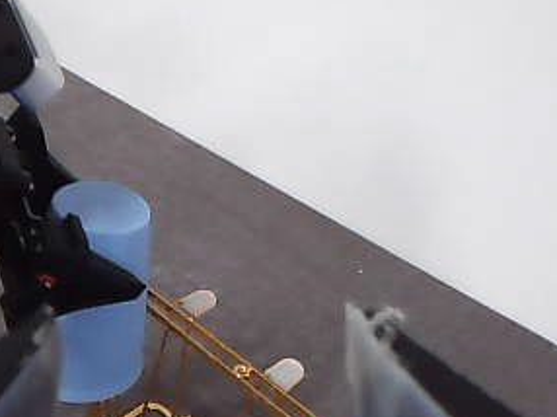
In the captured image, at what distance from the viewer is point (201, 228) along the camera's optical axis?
36.55 inches

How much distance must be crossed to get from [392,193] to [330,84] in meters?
0.134

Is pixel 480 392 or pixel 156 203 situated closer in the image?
pixel 480 392

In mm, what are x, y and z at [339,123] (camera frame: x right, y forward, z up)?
(66, 947, 92)

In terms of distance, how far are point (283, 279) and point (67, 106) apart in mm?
374

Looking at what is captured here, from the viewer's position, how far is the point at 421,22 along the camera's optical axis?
85.6 centimetres

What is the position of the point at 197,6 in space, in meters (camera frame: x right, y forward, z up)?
(-0.092, 0.985, 0.230)

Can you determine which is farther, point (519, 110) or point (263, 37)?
point (263, 37)

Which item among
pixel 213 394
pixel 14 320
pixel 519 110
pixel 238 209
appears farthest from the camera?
pixel 238 209

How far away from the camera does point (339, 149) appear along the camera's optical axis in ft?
3.149

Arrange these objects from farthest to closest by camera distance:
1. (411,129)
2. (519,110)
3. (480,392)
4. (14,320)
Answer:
(411,129), (519,110), (14,320), (480,392)

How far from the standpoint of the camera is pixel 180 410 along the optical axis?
0.728m

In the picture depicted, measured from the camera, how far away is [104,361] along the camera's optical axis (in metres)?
0.498

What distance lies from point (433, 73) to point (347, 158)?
14.4 centimetres

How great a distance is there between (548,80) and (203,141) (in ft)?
1.374

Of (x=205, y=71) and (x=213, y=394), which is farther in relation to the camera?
(x=205, y=71)

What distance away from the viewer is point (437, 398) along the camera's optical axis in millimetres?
105

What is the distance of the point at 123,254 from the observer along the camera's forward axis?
0.449m

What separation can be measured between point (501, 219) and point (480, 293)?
0.092 meters

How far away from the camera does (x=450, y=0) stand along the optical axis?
32.74 inches

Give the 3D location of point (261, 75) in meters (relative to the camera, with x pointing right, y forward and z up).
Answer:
(-0.018, 0.977, 0.150)

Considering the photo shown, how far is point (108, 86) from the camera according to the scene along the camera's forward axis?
3.633ft

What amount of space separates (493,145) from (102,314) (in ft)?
1.681
